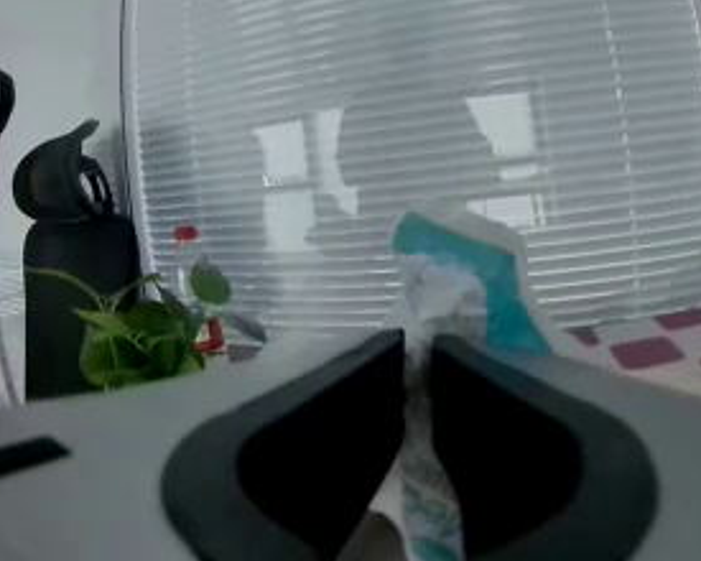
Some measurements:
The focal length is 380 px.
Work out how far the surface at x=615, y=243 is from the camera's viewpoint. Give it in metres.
About 0.501 m.

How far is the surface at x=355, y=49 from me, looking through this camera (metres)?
About 0.539 m.

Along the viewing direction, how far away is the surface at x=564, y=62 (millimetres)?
About 439 mm.

